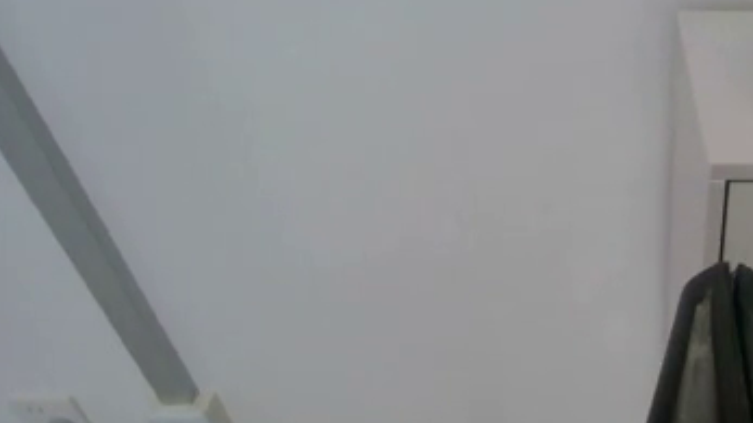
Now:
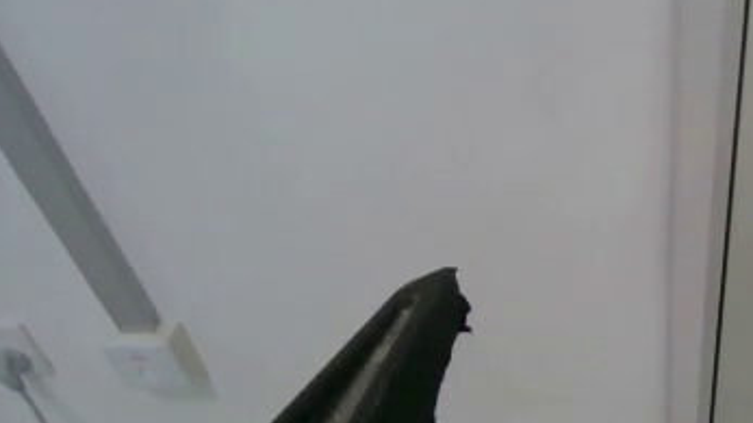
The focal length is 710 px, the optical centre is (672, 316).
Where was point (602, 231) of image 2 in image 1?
[602, 316]
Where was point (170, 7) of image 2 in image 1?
[223, 136]
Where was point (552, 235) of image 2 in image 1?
[557, 320]
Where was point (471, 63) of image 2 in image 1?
[488, 179]
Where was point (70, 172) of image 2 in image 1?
[126, 270]
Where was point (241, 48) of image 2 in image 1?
[284, 168]
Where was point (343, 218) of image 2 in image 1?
[369, 306]
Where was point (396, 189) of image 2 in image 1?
[417, 282]
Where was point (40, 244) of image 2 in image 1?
[94, 328]
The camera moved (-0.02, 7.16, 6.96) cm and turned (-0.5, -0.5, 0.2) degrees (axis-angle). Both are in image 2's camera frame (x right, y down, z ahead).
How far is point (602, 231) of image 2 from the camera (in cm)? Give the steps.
Same point in image 1: (602, 316)
Lens distortion: small
Without the rotation = (602, 316) rotated by (0.5, 0.5, -0.2) degrees = (608, 310)
Shift in y = 310 - 231 = 79 px
Pixels from centre = 310 - 316 = -6 px
Depth = (focal length * move down - pixels from centre * move ahead) / shift = (710 * 7.16 - (-6) * 6.96) / 79 = (5083.6 - (-41.76)) / 79 = 5125.36 / 79 = 64.9 cm
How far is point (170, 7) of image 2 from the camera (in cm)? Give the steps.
Same point in image 1: (223, 136)
Lens distortion: small
Without the rotation = (223, 136) rotated by (0.5, 0.5, -0.2) degrees = (230, 132)
Shift in y = 132 - 7 = 125 px
Pixels from centre = 132 - 316 = -184 px
Depth = (focal length * move down - pixels from centre * move ahead) / shift = (710 * 7.16 - (-184) * 6.96) / 125 = (5083.6 - (-1280.64)) / 125 = 6364.24 / 125 = 50.9 cm
